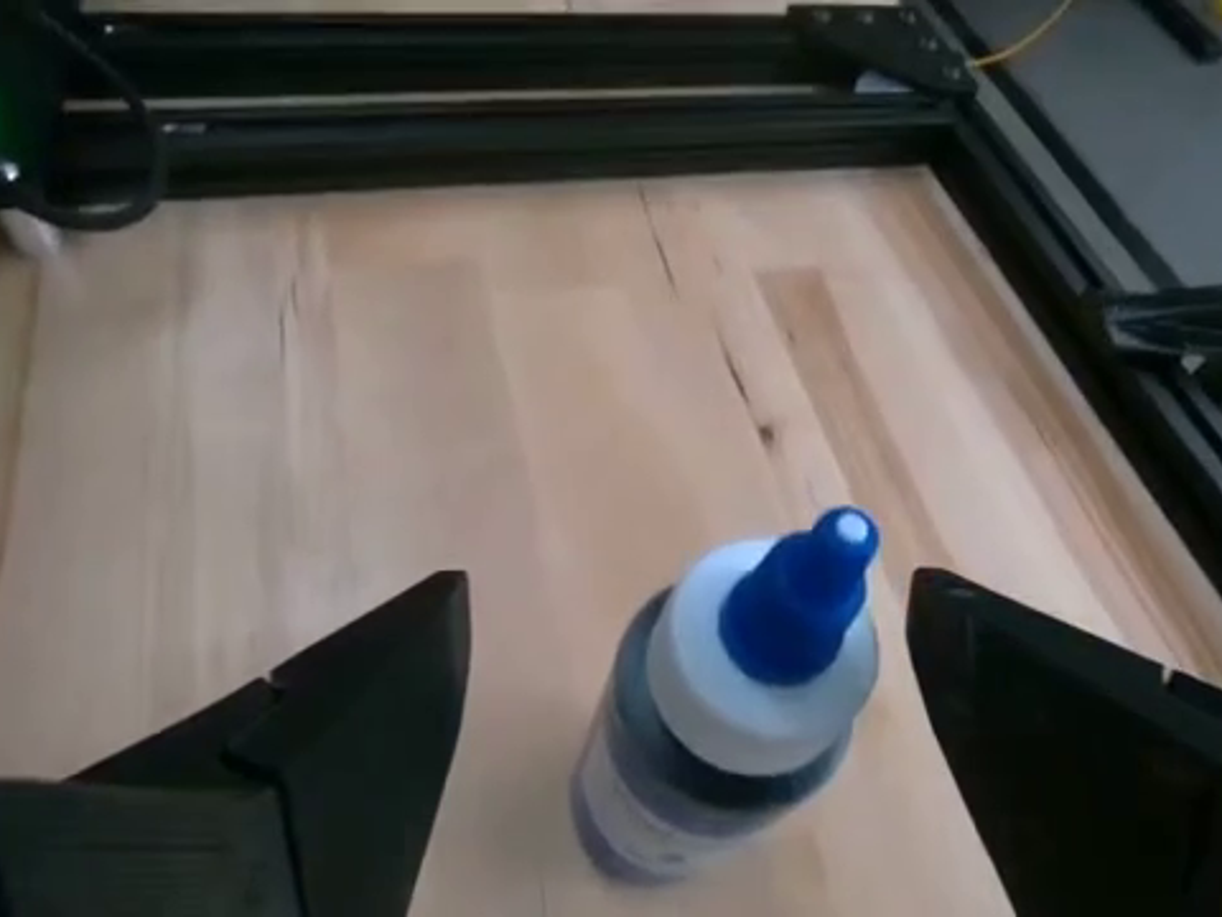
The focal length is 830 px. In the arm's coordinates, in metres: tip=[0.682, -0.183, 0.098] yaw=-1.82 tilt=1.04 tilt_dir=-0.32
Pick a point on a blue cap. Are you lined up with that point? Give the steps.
Blue cap: pixel (795, 610)
Spot straight below the gripper: (701, 602)
Error right in the picture ≈ 0.008 m
Error up in the picture ≈ -0.009 m
Picture right, in the arm's axes = (cos(yaw), sin(yaw)) = (cos(-1.82), sin(-1.82)) = (-0.247, -0.969)
Picture up, in the arm's axes = (-sin(yaw), cos(yaw)) = (0.969, -0.247)
Move = error right × picture right + error up × picture up = 0.008 × (-0.247, -0.969) + (-0.009) × (0.969, -0.247) = (-0.011, -0.006) m
Goal = tip + move = (0.682, -0.183) + (-0.011, -0.006) = (0.671, -0.189) m
Length of the move = √((-0.011)² + (-0.006)²) = 0.013 m
Lined up (within 0.02 m)? 0.013 < 0.02, so yes
